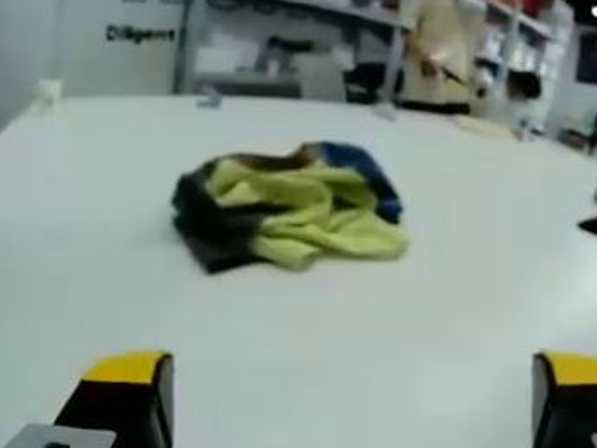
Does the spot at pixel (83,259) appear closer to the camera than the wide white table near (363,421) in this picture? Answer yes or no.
No.
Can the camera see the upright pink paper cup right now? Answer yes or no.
No.
